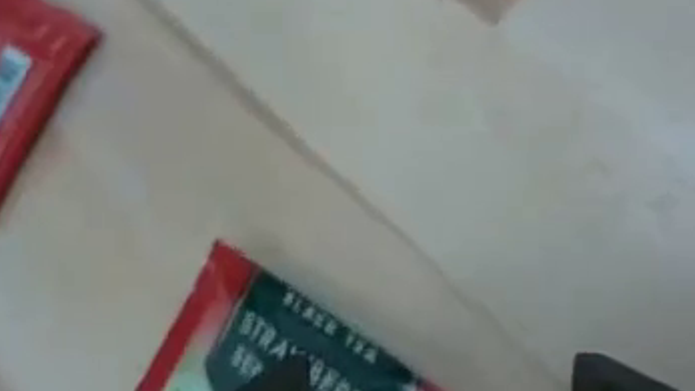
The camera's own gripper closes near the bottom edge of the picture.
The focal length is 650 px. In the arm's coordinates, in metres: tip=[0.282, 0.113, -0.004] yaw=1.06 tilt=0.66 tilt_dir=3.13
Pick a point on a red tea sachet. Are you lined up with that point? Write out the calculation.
Red tea sachet: at (337, 373)
Where the gripper would land if lowered straight down: (462, 380)
Gap right in the image ~ -0.025 m
Gap up in the image ~ 0.001 m
Image right, in the arm's axes = (cos(yaw), sin(yaw)) = (cos(1.06), sin(1.06)) = (0.489, 0.872)
Image up, in the arm's axes = (-sin(yaw), cos(yaw)) = (-0.872, 0.489)
Move = gap right * image right + gap up * image up = -0.025 * (0.489, 0.872) + 0.001 * (-0.872, 0.489) = (-0.013, -0.021) m
Goal = tip + move = (0.282, 0.113) + (-0.013, -0.021) = (0.269, 0.092) m
Distance to move = sqrt((-0.013)**2 + (-0.021)**2) = 0.025 m
Lined up (within 0.02 m)? 0.025 >= 0.02, so no
